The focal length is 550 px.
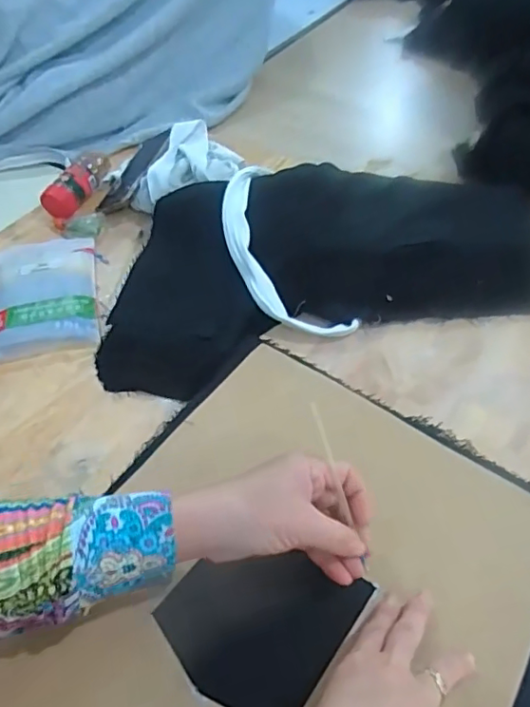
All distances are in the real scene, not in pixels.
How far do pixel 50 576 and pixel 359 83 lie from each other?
2.756 feet

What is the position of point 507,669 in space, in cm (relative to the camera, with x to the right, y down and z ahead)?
(15.7, 20.5, 34.8)

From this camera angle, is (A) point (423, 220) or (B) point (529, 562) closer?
(B) point (529, 562)

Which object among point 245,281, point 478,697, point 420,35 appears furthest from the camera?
point 420,35

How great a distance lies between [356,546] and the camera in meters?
0.368

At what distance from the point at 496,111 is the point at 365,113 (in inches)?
8.29

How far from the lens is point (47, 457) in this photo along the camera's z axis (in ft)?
1.626

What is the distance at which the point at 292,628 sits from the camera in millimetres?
378

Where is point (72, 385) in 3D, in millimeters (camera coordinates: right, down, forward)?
(-190, 31, 546)

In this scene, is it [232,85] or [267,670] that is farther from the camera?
[232,85]

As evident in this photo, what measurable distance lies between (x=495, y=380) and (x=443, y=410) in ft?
0.214

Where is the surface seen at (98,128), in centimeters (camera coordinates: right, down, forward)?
(-24.7, -33.4, 82.1)

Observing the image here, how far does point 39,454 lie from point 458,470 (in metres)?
0.365

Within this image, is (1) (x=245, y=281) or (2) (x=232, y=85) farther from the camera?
(2) (x=232, y=85)

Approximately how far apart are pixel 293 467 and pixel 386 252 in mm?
290

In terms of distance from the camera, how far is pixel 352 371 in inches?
21.01

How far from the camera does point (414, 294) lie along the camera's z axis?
558 mm

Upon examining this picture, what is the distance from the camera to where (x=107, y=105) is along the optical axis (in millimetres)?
815

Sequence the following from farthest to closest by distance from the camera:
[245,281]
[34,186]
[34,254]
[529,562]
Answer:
1. [34,186]
2. [34,254]
3. [245,281]
4. [529,562]

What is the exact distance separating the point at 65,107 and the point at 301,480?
0.687 metres

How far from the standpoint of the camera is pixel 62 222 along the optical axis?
0.703 meters

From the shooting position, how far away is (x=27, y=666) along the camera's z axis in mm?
367

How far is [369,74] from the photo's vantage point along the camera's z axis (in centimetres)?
89.5
